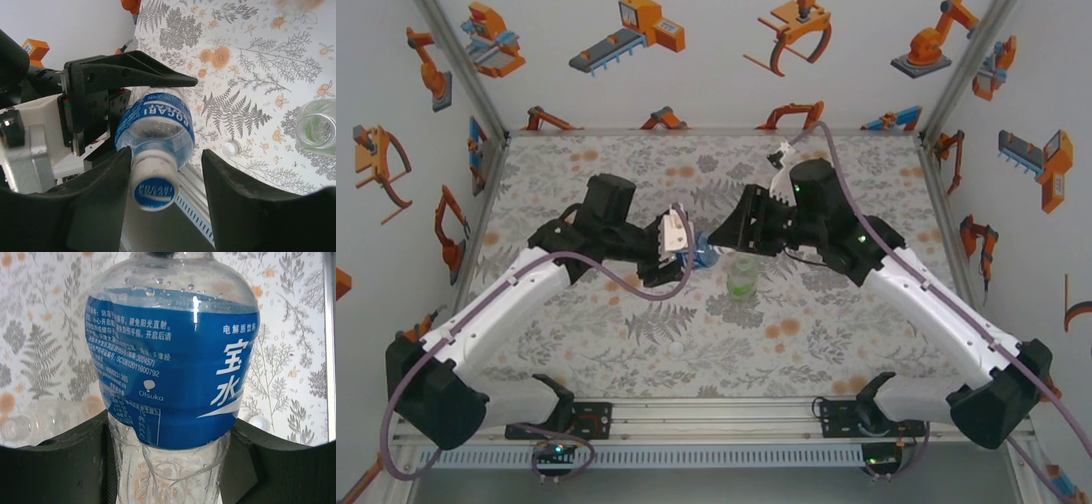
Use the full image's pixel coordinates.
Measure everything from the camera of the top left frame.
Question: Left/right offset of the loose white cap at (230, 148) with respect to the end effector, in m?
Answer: 0.126 to the right

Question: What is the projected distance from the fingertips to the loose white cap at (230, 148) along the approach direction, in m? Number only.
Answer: 0.154

